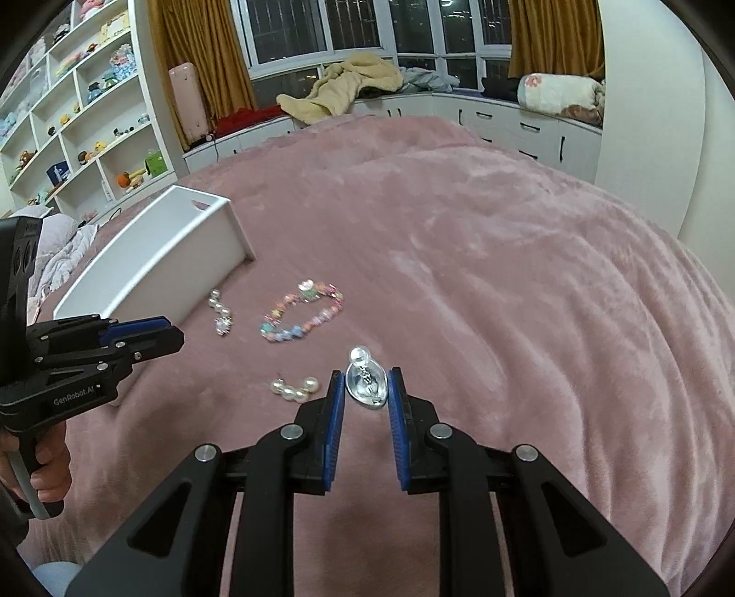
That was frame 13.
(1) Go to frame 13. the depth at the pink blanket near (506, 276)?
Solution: That's 258 mm.
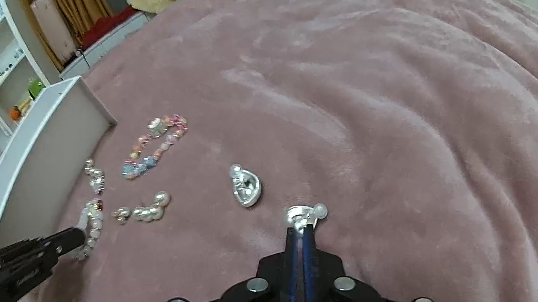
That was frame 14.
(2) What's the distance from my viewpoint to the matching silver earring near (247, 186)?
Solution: 165 mm from the camera.
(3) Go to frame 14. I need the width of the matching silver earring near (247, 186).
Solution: About 19 mm across.
